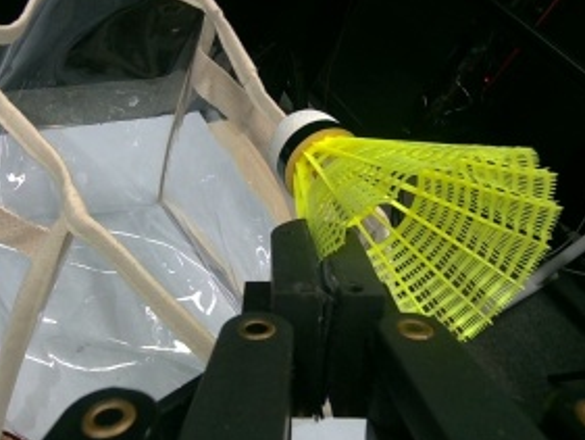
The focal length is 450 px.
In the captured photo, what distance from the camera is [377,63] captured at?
1611mm

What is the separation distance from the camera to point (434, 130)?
1.810 metres

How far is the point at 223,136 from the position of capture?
0.538m

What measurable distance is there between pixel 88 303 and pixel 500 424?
0.354 meters

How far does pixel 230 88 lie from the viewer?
1.021ft

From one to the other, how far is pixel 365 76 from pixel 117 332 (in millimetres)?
1490

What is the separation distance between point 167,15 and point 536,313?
1.533 metres

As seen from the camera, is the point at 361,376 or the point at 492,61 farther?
the point at 492,61

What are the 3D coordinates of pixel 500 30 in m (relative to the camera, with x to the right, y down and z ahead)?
(0.413, -0.377, 0.923)

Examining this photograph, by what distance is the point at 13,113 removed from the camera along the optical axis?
190 millimetres

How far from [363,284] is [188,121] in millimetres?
488

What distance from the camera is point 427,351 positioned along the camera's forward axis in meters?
0.067

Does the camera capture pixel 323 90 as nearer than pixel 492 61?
Yes

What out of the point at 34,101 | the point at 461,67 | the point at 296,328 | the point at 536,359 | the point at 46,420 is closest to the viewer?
the point at 296,328

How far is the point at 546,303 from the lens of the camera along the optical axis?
60.17 inches

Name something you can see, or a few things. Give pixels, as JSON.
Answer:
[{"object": "shuttlecock", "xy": [423, 226]}]

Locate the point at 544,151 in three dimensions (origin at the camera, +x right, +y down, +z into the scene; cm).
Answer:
(85.2, -23.3, 157.3)

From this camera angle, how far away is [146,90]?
34.7 cm
